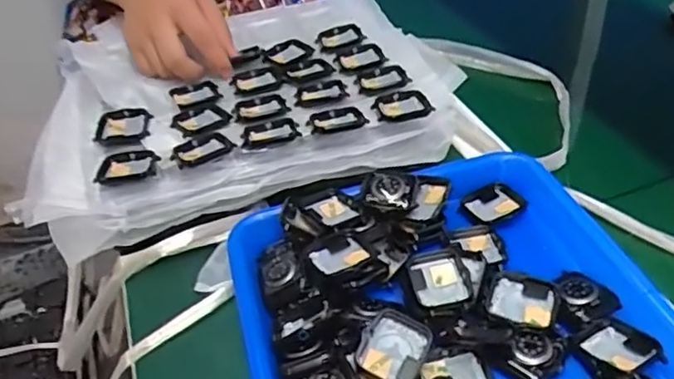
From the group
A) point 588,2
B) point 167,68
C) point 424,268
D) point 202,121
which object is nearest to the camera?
point 424,268

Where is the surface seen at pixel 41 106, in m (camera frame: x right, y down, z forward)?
(-0.652, -0.182, 1.390)

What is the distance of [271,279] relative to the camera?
43.2 centimetres

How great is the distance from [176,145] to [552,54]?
0.746 metres

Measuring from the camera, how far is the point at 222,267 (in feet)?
1.555

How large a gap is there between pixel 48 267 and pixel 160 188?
1.288 m

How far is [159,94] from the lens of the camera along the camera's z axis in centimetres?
57.8

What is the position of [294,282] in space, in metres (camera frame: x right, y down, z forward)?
(-0.029, 0.062, 0.425)

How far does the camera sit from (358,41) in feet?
2.086

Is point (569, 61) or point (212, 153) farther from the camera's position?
point (569, 61)

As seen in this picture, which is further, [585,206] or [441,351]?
[585,206]

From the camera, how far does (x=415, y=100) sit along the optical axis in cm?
53.4

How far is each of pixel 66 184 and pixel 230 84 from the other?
6.89 inches

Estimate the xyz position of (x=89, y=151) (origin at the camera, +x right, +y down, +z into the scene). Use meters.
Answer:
(-0.211, -0.032, 0.538)

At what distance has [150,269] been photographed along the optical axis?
0.492 meters

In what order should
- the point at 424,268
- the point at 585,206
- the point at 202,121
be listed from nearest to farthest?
the point at 424,268 < the point at 585,206 < the point at 202,121

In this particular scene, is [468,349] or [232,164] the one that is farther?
[232,164]

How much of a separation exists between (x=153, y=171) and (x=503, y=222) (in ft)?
0.903

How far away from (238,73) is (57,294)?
0.773 meters

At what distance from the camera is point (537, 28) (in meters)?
1.010

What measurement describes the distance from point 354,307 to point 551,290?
12.6 cm

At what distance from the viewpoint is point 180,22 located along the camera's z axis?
1.984 feet

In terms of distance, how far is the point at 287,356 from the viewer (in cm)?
38.0
